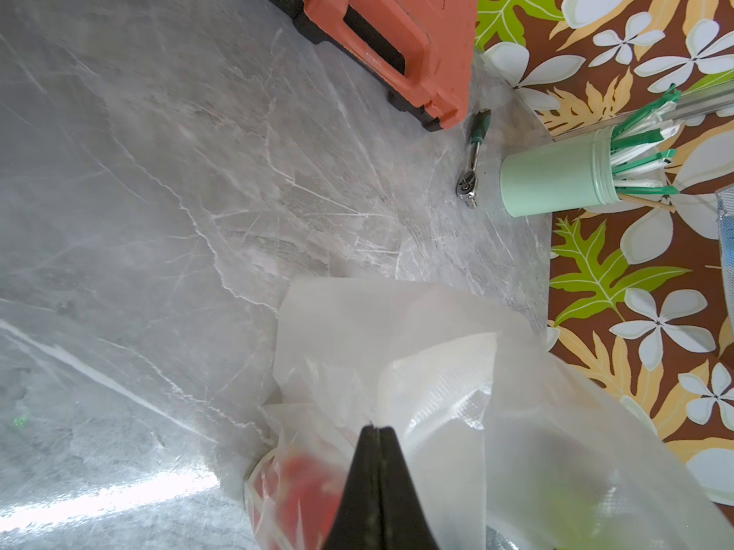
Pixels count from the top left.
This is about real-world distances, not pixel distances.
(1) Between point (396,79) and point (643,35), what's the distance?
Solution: 45.2 cm
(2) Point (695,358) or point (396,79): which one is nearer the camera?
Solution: point (396,79)
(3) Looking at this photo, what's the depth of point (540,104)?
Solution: 63.6 cm
